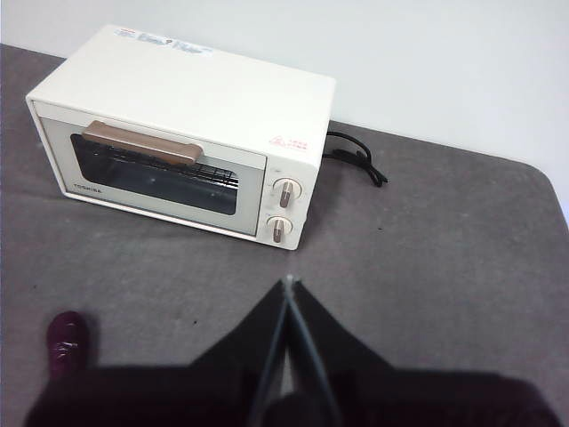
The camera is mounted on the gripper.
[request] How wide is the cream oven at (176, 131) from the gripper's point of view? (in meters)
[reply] Roughly 0.35 meters.
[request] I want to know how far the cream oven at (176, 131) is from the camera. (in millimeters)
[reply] 479 millimeters or so.
